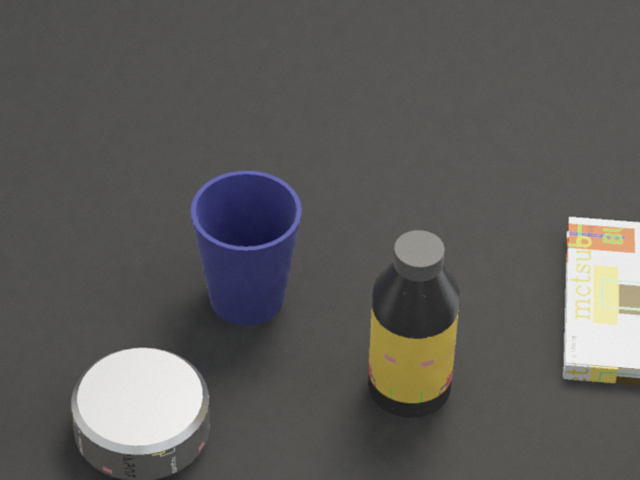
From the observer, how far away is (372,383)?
4.630ft

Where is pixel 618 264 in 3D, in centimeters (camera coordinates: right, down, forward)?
(19.9, 1.6, 148.4)

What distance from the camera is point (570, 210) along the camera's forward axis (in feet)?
5.047

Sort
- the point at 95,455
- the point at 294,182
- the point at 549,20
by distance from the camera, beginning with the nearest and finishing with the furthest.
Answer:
1. the point at 95,455
2. the point at 294,182
3. the point at 549,20

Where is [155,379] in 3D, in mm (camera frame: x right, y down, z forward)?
(-102, 87, 1383)

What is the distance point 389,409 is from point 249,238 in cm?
15.5

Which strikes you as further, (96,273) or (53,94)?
(53,94)

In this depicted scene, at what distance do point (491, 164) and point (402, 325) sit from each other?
25.4 centimetres

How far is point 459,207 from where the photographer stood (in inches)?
60.57

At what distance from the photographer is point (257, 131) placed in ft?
5.206

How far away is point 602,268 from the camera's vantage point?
1.481 m

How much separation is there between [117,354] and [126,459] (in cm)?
7.7

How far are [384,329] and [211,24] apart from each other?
0.392 m

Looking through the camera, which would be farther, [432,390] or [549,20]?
[549,20]

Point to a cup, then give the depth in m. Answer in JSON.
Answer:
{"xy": [246, 222], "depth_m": 1.465}

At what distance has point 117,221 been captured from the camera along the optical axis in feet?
5.000

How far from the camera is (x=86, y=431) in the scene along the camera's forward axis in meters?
1.357

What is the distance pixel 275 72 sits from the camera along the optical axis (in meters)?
1.630

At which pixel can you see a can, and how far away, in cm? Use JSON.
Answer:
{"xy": [141, 414], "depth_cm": 136.4}
